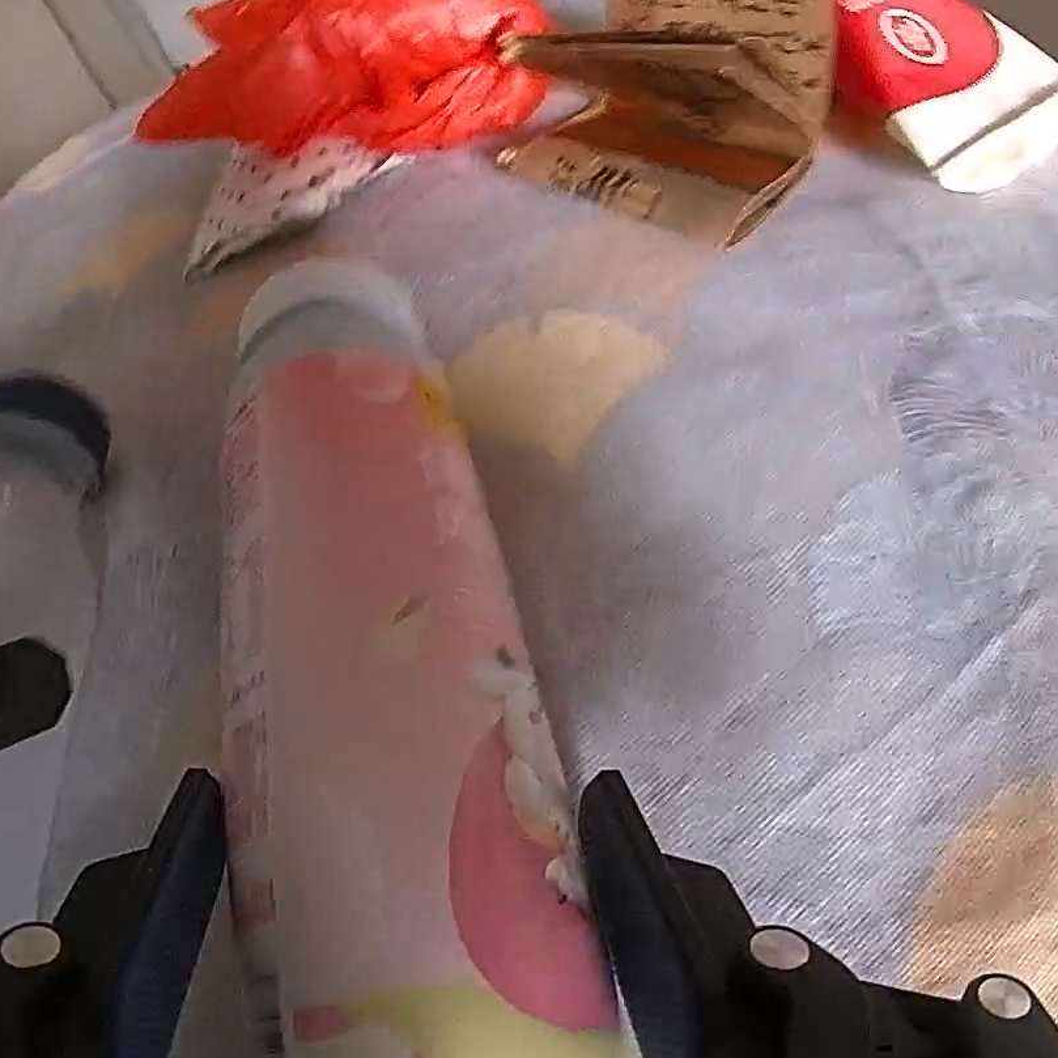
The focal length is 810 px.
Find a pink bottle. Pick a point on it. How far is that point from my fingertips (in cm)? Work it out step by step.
Where the fingertips would meet: at (416, 822), depth ≈ 12.9 cm
Pink bottle: at (386, 692), depth ≈ 10.2 cm
Forward = object depth - fingertip depth = 10.2 - 12.9 = -2.7 cm
Right of the fingertips ≈ -0.4 cm
Down from the fingertips ≈ -2.5 cm
Total distance = √(forward² + right² + down²) = √((-2.7)² + (-0.4)² + (-2.5)²) = 3.7 cm
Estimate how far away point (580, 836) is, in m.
0.10
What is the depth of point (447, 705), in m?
0.10
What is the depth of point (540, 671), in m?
0.14
